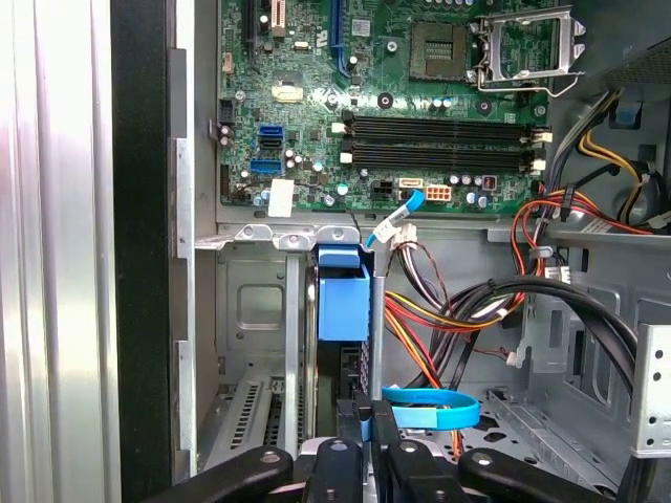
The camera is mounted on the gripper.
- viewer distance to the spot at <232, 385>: 31.1 centimetres
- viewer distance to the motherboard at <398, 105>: 30.4 centimetres
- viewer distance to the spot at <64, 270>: 31.6 centimetres
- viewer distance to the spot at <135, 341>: 15.1 centimetres
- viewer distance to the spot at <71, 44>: 30.1 centimetres
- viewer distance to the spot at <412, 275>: 30.0 centimetres
